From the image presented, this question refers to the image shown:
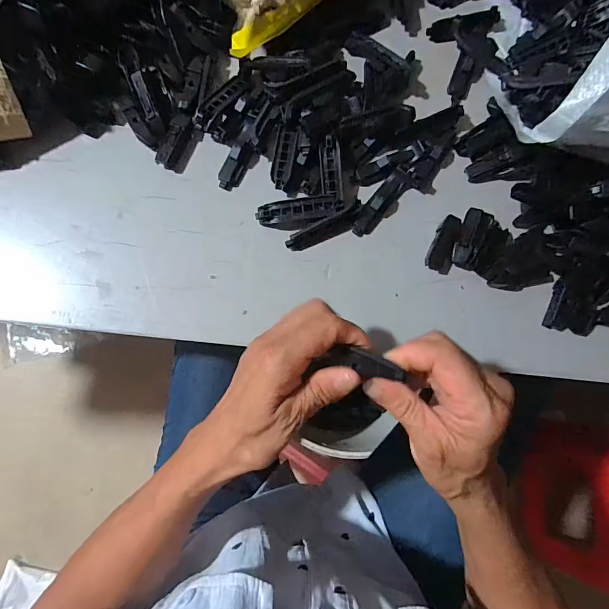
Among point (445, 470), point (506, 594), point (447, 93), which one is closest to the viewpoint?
point (445, 470)

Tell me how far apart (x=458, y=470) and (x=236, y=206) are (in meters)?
0.271

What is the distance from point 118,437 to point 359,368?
81.4cm

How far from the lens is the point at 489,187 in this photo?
14.04 inches

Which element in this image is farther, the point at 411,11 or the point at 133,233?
the point at 411,11

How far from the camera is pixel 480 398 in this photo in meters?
0.211

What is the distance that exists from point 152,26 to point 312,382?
0.351 metres

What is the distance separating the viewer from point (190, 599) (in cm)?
22.9

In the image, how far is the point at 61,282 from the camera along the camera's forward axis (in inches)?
12.81

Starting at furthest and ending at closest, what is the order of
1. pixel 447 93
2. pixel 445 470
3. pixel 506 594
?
pixel 447 93, pixel 506 594, pixel 445 470

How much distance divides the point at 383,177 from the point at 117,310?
0.863ft

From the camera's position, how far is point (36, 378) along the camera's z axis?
838 millimetres

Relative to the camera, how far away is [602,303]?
0.342 meters

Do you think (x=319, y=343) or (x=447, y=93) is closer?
(x=319, y=343)

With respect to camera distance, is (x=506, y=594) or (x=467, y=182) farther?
(x=467, y=182)

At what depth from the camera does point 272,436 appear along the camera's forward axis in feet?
0.749

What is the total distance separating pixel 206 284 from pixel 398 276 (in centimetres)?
17.1

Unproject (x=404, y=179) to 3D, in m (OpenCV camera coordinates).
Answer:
(0.091, -0.114, 0.349)

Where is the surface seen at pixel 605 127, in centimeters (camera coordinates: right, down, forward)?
(21.8, -12.8, 27.7)

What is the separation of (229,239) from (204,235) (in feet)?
0.074

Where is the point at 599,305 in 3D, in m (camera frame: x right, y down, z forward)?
(0.264, 0.001, 0.341)

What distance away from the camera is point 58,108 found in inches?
12.90

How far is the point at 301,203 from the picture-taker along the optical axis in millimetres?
333
